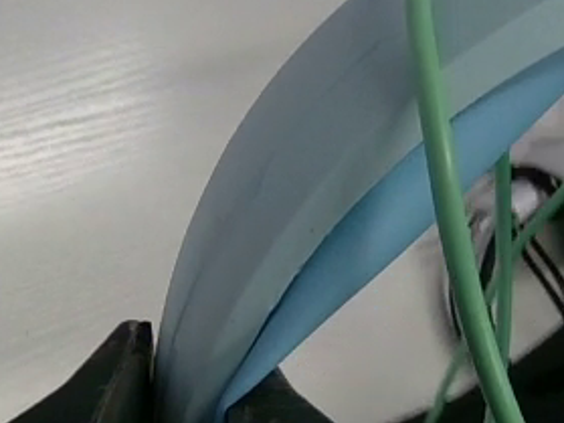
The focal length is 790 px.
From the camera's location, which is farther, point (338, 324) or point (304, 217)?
point (338, 324)

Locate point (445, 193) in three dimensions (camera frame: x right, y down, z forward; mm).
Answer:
(19, -2, 96)

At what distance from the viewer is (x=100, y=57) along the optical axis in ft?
1.412

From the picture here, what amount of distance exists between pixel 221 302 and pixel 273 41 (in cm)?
40.8

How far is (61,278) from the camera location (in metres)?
0.394

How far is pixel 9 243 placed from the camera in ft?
1.259

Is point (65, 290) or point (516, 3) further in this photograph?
point (65, 290)

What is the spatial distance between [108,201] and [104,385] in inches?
12.57

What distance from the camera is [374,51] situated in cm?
10.6

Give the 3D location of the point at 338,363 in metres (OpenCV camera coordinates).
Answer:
(0.033, 0.091, 0.475)

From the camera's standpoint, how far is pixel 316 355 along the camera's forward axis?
0.467m

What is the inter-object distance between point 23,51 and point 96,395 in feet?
1.124

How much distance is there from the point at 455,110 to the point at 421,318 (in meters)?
0.431

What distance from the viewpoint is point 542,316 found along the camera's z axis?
22.69 inches

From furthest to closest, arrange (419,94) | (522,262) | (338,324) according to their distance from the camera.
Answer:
(522,262)
(338,324)
(419,94)

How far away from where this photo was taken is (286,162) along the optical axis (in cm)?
10.6

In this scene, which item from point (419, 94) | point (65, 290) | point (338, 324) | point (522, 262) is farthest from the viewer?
point (522, 262)

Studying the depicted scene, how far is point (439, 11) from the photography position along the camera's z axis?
0.333 ft

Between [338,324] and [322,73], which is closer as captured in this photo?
[322,73]

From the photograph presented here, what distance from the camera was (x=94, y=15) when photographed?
17.09 inches

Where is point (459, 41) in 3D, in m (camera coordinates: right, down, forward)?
(0.021, -0.020, 0.097)

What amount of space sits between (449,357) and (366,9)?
43.9cm

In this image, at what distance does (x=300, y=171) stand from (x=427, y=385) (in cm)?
43.0
